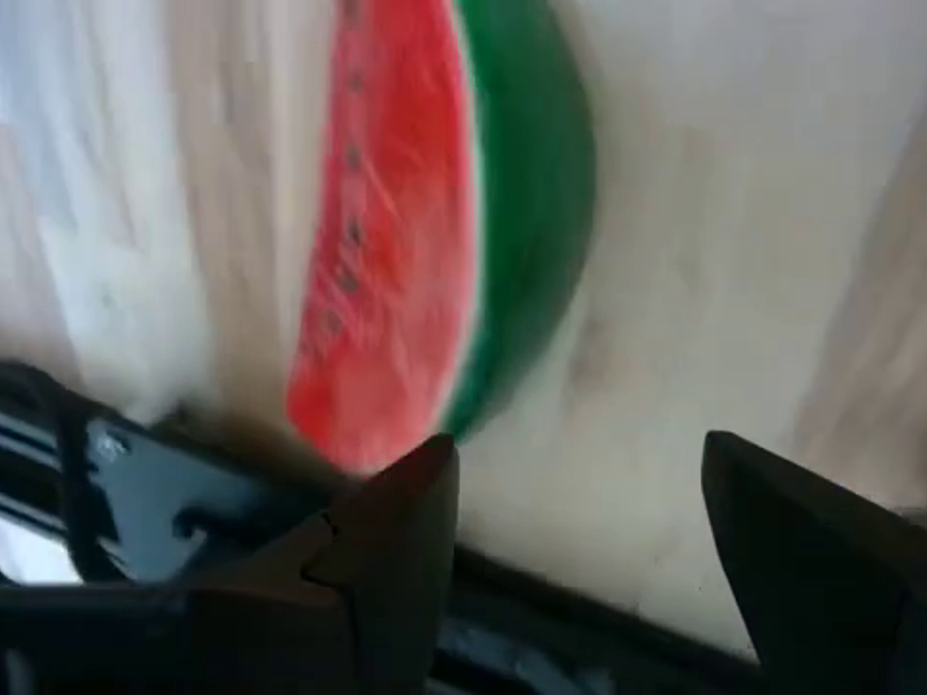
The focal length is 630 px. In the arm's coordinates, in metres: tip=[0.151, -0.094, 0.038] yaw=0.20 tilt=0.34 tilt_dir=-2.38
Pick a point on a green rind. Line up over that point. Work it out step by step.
Green rind: at (530, 103)
Where the gripper would land: (626, 325)
Error right in the picture ≈ -0.020 m
Error up in the picture ≈ 0.053 m
Picture right, in the arm's axes = (cos(yaw), sin(yaw)) = (cos(0.20), sin(0.20)) = (0.980, 0.199)
Picture up, in the arm's axes = (-sin(yaw), cos(yaw)) = (-0.199, 0.980)
Move = error right * picture right + error up * picture up = -0.020 * (0.980, 0.199) + 0.053 * (-0.199, 0.980) = (-0.030, 0.048) m
Target = tip + move = (0.151, -0.094) + (-0.030, 0.048) = (0.121, -0.046) m
Length of the move = sqrt((-0.030)^2 + 0.048^2) = 0.057 m
Already lined up (within 0.02 m)? 0.057 >= 0.02, so no
